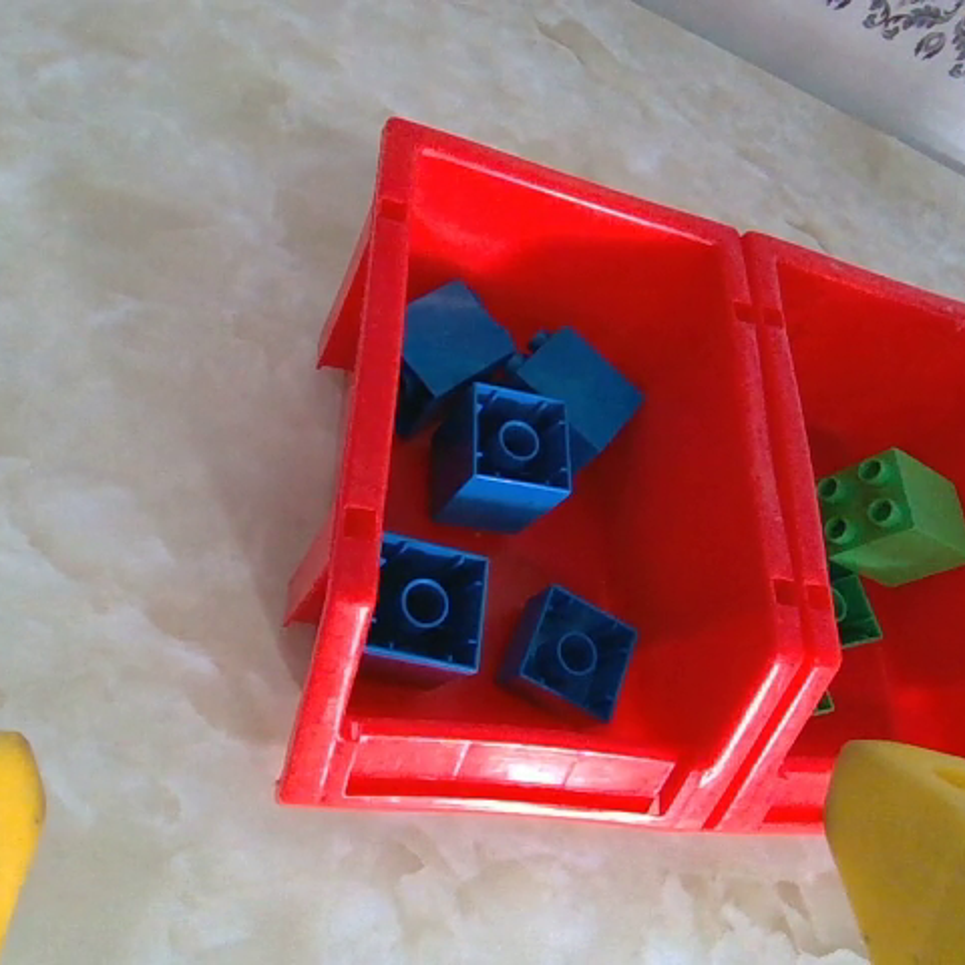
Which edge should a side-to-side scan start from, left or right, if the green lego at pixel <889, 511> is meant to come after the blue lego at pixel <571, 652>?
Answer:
left
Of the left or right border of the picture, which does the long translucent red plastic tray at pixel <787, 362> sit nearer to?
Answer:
right
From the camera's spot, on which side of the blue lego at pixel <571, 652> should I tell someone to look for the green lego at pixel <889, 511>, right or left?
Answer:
right
